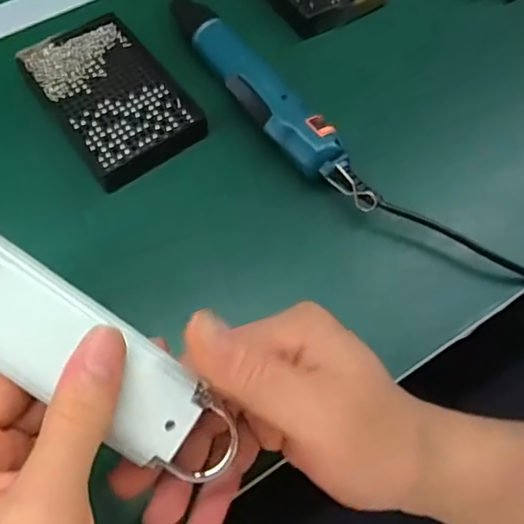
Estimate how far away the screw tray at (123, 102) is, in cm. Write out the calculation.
Edge pixels: (66, 32), (161, 164)
Real size ~ 12.6 cm
Size in the image = sqrt((161 - 66)**2 + (164 - 32)**2) = 163 px
Focal length ~ 550 px
Depth = focal length * real size / size in the image = 550 * 12.6 / 163 = 42.5 cm
